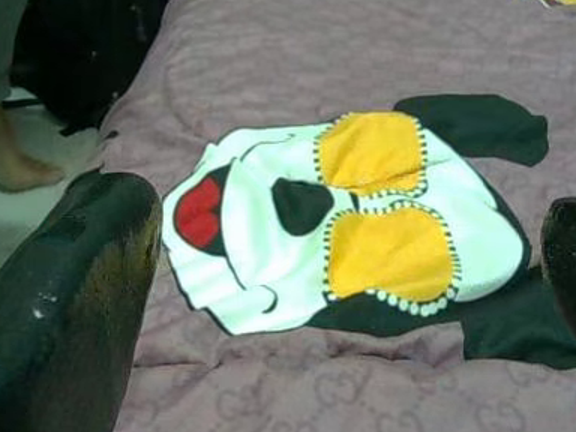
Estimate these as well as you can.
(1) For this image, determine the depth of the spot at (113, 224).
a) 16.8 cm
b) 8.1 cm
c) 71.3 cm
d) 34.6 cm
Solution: b
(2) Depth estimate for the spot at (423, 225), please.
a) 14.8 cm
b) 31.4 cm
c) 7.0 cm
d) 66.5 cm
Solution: b
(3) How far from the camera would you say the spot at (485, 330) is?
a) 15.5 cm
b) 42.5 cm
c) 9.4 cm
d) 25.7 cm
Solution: d
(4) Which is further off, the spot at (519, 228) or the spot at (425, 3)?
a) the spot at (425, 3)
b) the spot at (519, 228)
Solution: a
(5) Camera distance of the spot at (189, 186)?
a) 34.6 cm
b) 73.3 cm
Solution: a
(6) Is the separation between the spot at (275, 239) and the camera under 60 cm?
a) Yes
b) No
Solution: a
